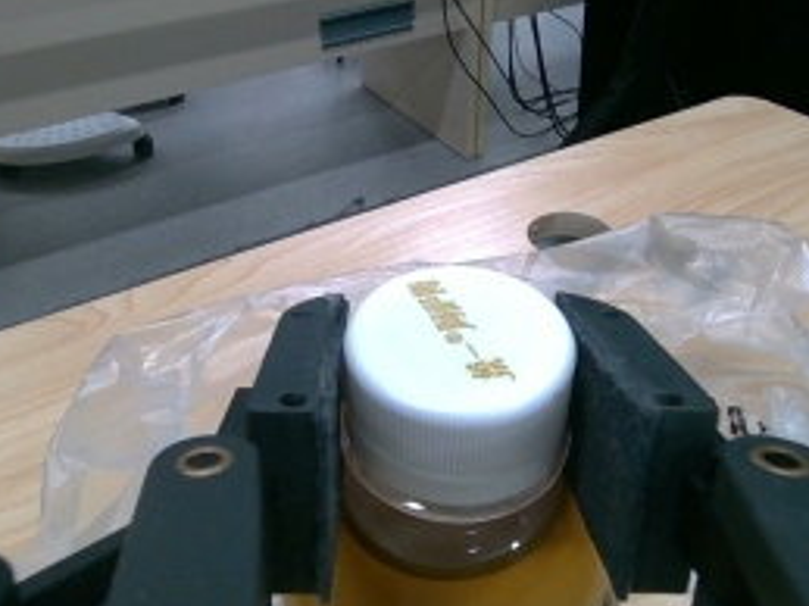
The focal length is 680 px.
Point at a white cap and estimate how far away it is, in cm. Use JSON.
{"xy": [457, 335], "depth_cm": 9.0}
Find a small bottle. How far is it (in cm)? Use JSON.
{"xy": [473, 595], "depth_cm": 8.6}
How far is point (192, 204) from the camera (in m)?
1.60
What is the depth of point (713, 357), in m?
0.25
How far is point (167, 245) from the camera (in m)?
1.48
